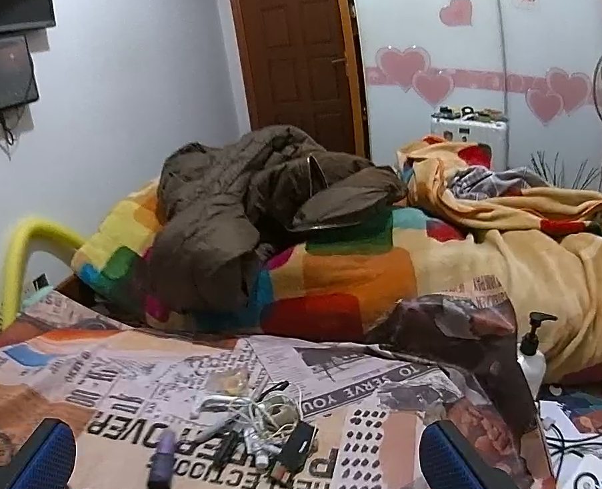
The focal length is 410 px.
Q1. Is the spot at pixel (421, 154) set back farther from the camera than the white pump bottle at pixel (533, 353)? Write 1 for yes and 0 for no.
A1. 1

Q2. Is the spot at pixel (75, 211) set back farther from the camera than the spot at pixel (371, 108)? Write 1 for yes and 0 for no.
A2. 0

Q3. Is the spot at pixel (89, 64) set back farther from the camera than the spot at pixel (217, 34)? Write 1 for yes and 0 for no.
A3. 0

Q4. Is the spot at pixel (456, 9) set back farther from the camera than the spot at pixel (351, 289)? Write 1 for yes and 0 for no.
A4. 1

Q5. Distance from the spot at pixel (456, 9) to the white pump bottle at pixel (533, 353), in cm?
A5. 198

